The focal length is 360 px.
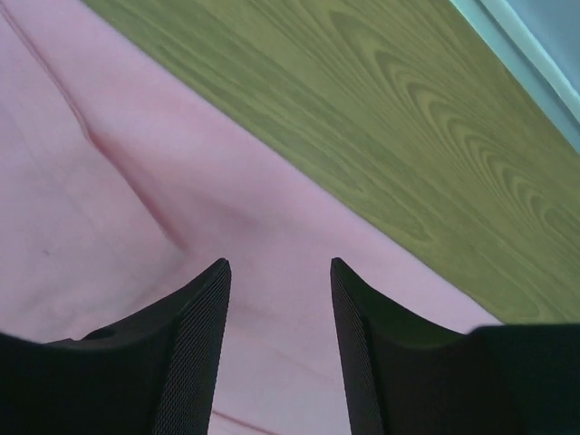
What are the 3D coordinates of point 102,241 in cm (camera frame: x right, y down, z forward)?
(-8.9, 1.0, 16.8)

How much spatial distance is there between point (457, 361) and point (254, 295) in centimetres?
17.2

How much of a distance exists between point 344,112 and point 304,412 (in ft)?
0.633

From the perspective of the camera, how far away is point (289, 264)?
0.212 meters

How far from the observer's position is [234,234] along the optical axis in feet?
0.637

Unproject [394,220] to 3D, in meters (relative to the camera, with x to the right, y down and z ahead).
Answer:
(0.069, 0.000, 0.242)

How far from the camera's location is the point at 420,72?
23.7cm

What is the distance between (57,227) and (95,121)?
5.0 cm

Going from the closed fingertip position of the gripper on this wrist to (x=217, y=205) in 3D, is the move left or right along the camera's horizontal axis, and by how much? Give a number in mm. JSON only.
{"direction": "left", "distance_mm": 34}

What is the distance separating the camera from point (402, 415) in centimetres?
6.1

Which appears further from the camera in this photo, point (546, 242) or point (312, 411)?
point (546, 242)

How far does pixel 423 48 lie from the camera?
0.236 m

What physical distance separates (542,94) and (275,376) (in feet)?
0.981

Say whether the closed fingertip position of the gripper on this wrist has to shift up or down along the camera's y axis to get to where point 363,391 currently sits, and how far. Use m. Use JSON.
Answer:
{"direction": "down", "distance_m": 0.020}

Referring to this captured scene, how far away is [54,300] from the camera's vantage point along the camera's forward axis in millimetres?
166

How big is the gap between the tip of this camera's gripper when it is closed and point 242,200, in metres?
0.058

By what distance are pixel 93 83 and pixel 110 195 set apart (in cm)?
5.0

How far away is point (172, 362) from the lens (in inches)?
3.11

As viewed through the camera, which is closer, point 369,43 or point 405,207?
point 369,43

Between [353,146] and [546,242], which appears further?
[546,242]

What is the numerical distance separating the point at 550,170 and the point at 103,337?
351mm

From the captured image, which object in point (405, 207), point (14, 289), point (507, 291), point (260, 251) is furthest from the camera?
point (507, 291)

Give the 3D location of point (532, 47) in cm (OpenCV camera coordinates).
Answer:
(18.8, -13.5, 27.7)

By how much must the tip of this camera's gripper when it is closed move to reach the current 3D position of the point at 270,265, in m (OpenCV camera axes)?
(-0.007, 0.007, 0.057)

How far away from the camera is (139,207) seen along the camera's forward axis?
6.70 inches

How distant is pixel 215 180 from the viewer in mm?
186

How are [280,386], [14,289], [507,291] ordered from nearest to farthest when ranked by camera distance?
1. [14,289]
2. [280,386]
3. [507,291]
